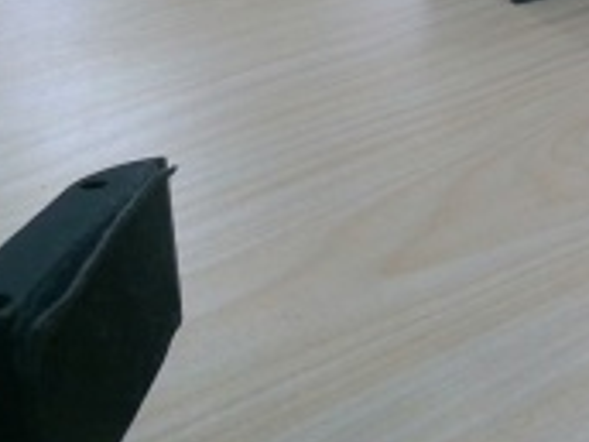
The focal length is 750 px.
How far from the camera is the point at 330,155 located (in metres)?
0.248

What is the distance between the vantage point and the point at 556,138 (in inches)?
9.57

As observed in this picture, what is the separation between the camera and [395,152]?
0.246 m

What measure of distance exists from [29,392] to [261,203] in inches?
6.50

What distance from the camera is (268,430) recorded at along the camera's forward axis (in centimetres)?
17.6

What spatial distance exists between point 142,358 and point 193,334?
0.354 ft

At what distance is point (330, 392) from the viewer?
181 millimetres

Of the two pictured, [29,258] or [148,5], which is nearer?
[29,258]

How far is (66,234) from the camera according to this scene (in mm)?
83

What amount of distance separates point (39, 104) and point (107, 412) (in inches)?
8.95

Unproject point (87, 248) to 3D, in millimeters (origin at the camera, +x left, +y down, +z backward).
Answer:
(21, 3, -82)

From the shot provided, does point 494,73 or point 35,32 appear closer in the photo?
point 494,73

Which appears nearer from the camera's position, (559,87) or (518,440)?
(518,440)

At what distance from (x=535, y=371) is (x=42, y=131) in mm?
189

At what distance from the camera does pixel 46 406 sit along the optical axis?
73 mm

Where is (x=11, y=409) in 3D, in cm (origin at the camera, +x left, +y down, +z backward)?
(2.4, 1.6, -7.1)

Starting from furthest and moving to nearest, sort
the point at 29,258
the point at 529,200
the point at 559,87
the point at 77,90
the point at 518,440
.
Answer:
the point at 77,90
the point at 559,87
the point at 529,200
the point at 518,440
the point at 29,258

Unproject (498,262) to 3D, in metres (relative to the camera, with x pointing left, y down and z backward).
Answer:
(-0.057, 0.012, -0.205)

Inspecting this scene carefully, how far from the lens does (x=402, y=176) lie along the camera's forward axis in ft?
0.775

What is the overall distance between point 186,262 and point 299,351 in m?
0.047

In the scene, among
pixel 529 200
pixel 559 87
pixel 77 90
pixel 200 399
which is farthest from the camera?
pixel 77 90

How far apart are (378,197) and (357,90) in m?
0.063

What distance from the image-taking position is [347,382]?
0.183m
